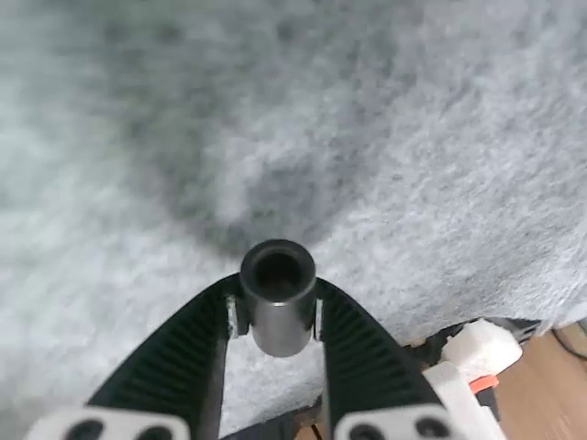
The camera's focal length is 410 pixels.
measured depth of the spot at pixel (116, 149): 8.4 cm.
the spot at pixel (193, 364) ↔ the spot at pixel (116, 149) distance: 4.9 cm.
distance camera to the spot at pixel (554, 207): 15.6 cm.
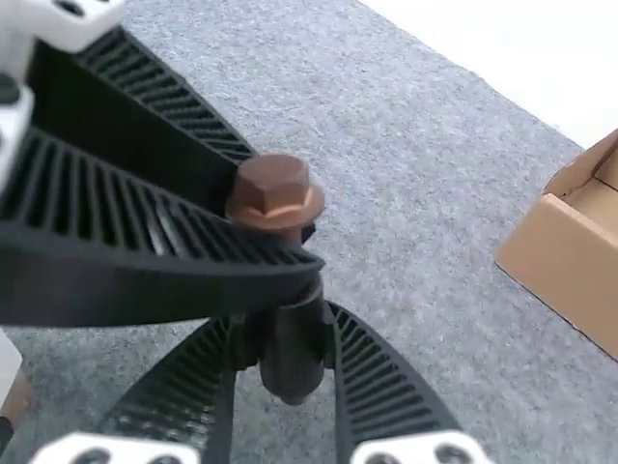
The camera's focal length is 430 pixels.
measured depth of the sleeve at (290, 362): 12.0 cm.
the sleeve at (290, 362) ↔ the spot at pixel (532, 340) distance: 21.8 cm.
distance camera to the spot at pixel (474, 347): 26.8 cm.
